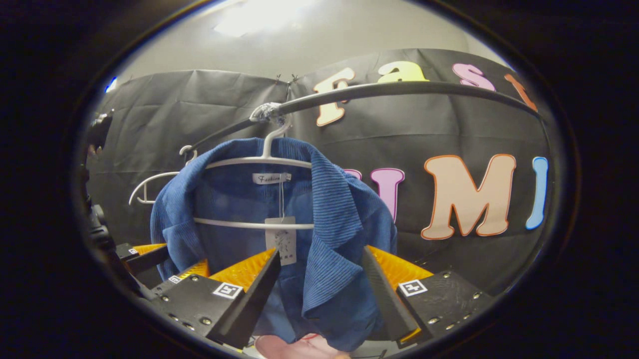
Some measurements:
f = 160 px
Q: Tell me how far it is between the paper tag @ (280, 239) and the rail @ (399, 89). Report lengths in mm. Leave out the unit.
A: 244
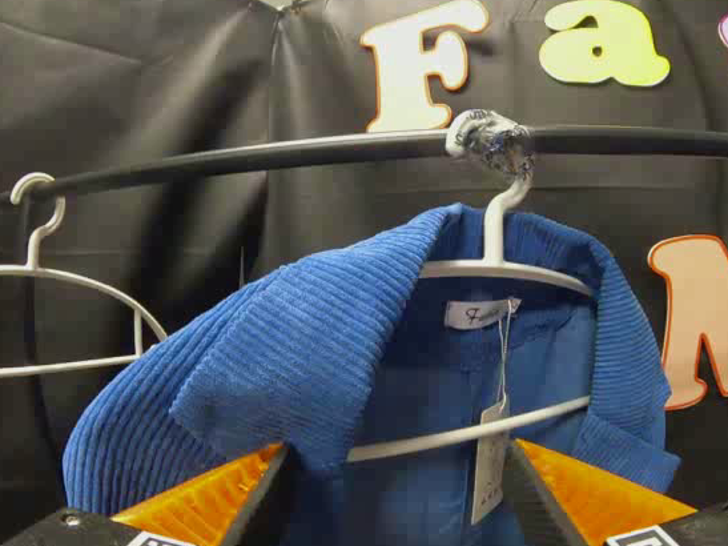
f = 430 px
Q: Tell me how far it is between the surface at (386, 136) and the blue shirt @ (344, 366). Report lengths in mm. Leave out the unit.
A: 142
